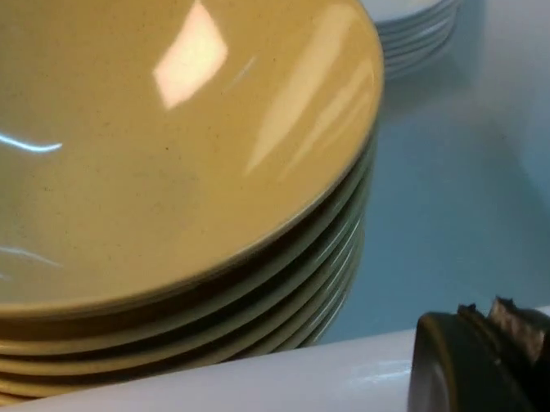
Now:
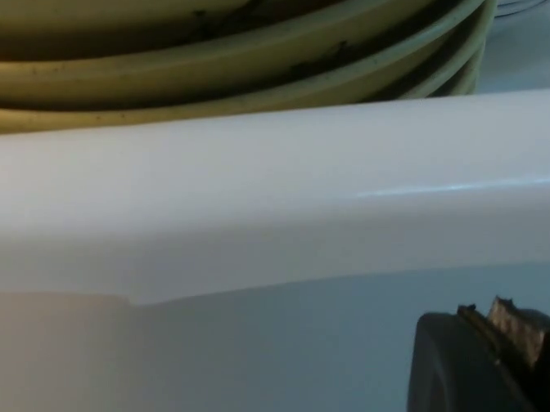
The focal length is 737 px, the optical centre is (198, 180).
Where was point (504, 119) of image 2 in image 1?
[356, 369]
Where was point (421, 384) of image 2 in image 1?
on the gripper
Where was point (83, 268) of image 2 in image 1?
out of view
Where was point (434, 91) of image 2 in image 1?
[325, 270]
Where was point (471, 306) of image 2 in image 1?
on the gripper
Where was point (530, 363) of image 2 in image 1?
on the gripper
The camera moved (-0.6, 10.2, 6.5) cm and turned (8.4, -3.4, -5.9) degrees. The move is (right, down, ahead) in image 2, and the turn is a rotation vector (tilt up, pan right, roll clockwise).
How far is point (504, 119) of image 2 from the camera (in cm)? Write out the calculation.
Match in image 1: (356, 369)
Lens distortion: small
With the camera's turn undone = (356, 369) rotated by (-8.4, 3.4, 5.9) degrees = (384, 512)
Shift in y = 512 - 119 = 393 px
Pixels from centre = 512 - 180 = 332 px
Depth = (focal length * move down - pixels from centre * move ahead) / shift = (737 * 10.2 - 332 * 6.5) / 393 = (7517.4 - 2158) / 393 = 5359.4 / 393 = 13.6 cm
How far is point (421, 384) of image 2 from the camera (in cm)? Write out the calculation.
Match in image 1: it moves with the camera, so can't triangulate
Depth by eye ~ 11.3 cm
